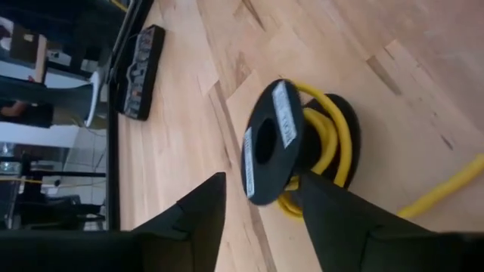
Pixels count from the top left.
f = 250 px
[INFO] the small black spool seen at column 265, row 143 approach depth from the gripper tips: 2.9 cm.
